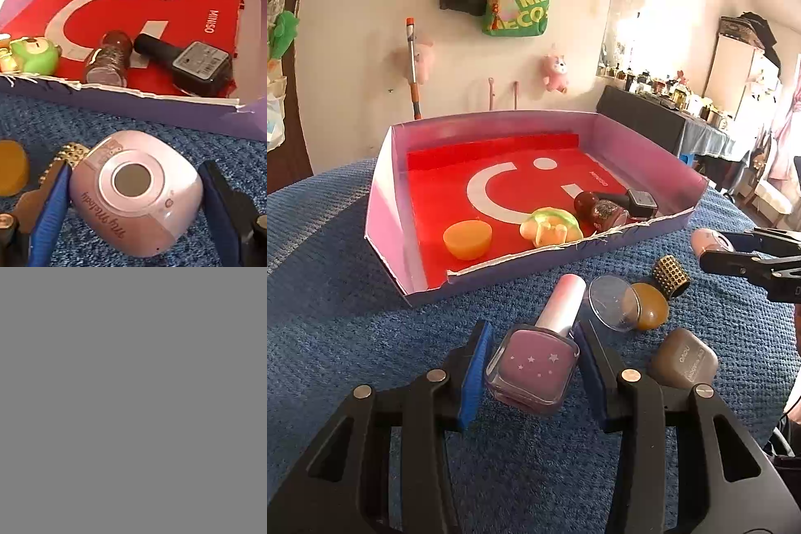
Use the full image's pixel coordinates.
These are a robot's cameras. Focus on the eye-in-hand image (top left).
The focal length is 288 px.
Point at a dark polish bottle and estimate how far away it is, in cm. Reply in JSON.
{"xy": [189, 63], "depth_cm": 18.4}
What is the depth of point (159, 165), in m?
0.105
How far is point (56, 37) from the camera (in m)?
0.273
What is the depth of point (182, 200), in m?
0.098
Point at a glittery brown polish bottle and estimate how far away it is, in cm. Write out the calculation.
Position in the image: (109, 59)
Edge pixels: (94, 55), (130, 61)
Size in the image = √((130 − 94)² + (61 − 55)²) = 36 px
Physical size ≈ 2.6 cm
Depth = focal length × physical size ÷ size in the image = 288 × 2.6 ÷ 36 = 20.8 cm
